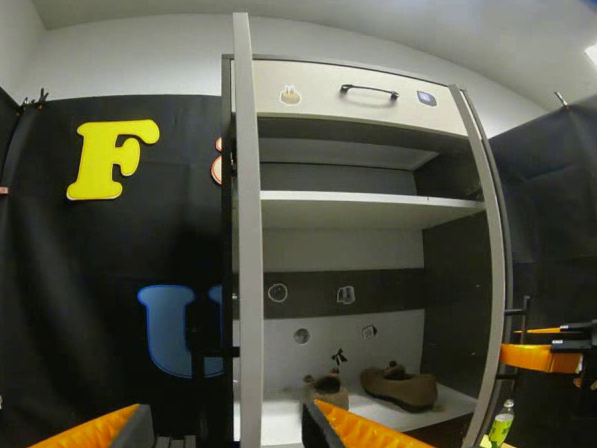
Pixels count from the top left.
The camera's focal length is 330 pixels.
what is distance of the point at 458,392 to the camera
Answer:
575 millimeters.
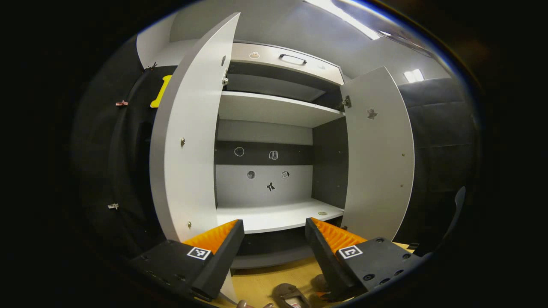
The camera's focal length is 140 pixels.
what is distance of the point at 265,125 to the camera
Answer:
658 millimeters.
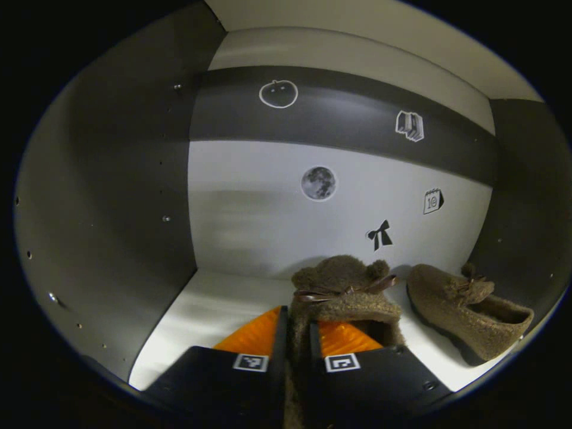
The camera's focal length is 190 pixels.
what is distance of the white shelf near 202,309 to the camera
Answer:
189 millimeters.
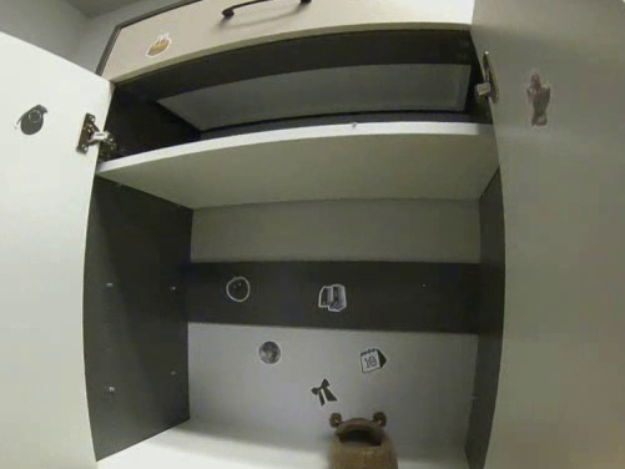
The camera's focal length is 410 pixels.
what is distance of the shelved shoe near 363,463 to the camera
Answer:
362 millimeters.
